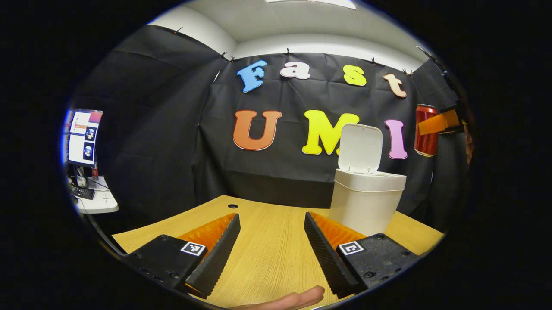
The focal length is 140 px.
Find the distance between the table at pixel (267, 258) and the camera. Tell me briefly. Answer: The distance from the camera to the table at pixel (267, 258) is 10.8 in.
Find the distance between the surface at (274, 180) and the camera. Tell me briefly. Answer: The distance from the camera to the surface at (274, 180) is 30.9 in.
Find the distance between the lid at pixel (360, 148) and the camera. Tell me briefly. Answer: The distance from the camera to the lid at pixel (360, 148) is 17.9 in.
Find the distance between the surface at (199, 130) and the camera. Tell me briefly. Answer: The distance from the camera to the surface at (199, 130) is 32.4 in.
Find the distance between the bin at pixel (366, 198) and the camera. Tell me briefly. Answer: The distance from the camera to the bin at pixel (366, 198) is 10.9 in.
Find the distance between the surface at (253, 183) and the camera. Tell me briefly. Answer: The distance from the camera to the surface at (253, 183) is 31.5 in.
